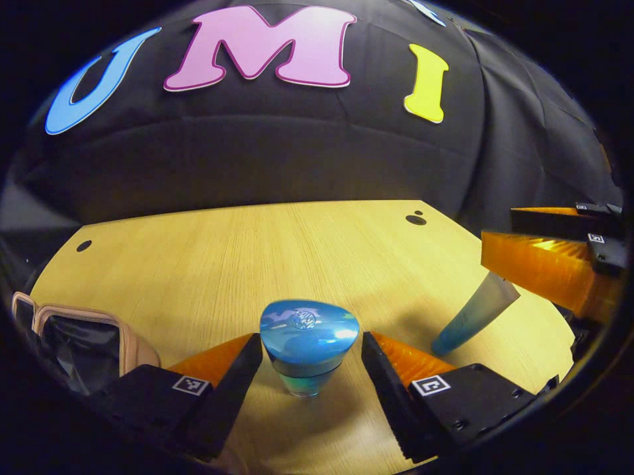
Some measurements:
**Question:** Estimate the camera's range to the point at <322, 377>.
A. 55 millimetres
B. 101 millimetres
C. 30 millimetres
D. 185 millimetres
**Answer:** B

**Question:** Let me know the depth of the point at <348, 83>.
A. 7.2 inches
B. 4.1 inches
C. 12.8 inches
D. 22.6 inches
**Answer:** C

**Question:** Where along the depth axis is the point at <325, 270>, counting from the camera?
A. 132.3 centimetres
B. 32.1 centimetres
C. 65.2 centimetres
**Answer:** B

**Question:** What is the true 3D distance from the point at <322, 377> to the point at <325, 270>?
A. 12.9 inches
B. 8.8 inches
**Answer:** B

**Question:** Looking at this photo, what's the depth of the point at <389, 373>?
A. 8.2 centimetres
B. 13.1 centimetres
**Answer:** A

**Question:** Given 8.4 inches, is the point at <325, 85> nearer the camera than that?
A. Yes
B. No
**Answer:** B

